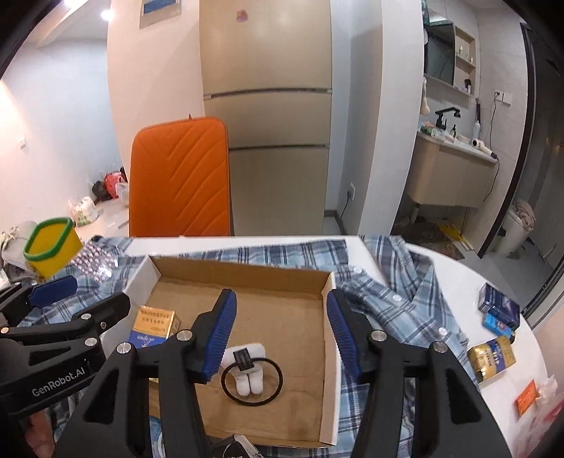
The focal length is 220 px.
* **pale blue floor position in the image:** Can't see any pale blue floor
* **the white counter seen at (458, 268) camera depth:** 28.4 centimeters
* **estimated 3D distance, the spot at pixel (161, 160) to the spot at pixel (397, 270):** 57.9 centimeters
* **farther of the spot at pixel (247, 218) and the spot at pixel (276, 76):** The spot at pixel (247, 218)
